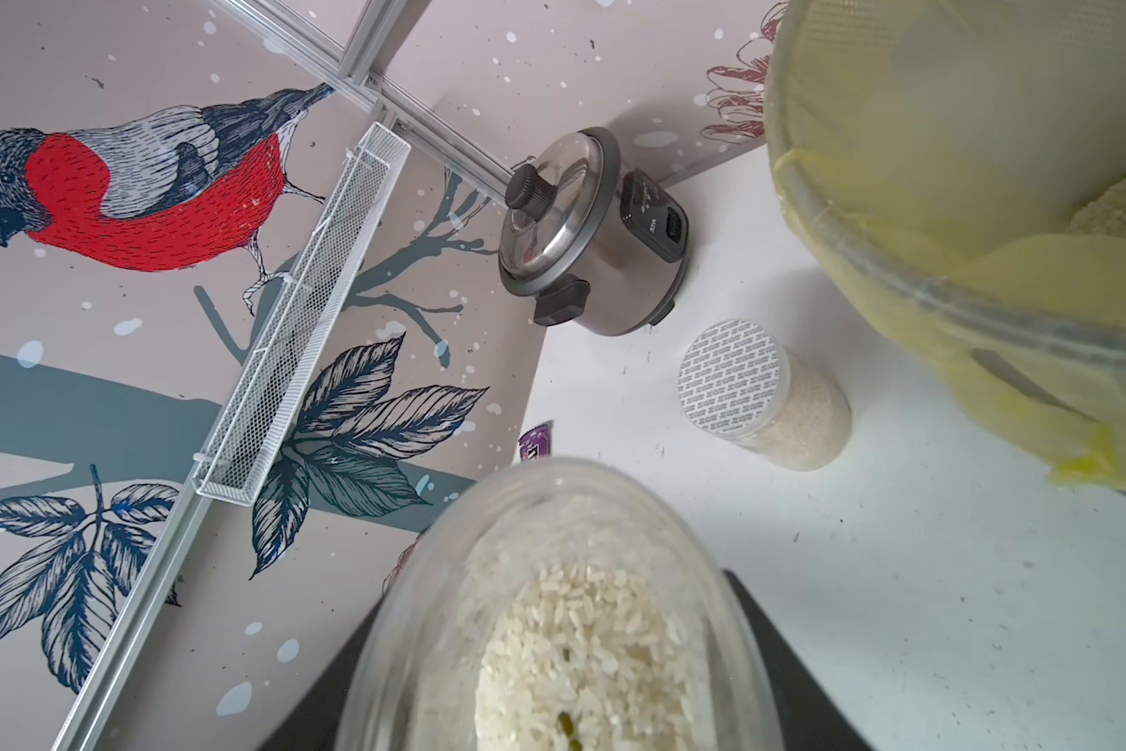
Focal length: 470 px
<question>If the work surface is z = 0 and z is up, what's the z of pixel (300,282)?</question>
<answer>35.5 cm.</answer>
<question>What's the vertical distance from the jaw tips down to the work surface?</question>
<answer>33.9 cm.</answer>
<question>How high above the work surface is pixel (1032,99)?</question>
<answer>13.4 cm.</answer>
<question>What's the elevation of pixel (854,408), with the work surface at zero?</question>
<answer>0.0 cm.</answer>
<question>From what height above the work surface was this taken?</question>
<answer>41.2 cm.</answer>
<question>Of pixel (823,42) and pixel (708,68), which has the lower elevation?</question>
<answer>Pixel (708,68).</answer>
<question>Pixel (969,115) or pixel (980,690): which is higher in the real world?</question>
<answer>Pixel (969,115).</answer>
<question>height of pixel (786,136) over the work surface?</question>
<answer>28.0 cm.</answer>
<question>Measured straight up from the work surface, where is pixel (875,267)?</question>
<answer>28.3 cm.</answer>
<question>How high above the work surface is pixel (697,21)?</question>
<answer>14.4 cm.</answer>
